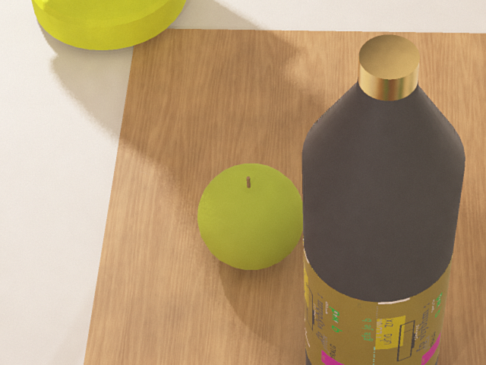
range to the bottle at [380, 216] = 677 millimetres
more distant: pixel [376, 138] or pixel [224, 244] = pixel [224, 244]
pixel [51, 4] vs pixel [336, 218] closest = pixel [336, 218]
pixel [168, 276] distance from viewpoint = 943 millimetres
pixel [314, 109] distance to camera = 1032 millimetres
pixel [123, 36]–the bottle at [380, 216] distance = 447 millimetres
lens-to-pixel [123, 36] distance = 1067 millimetres
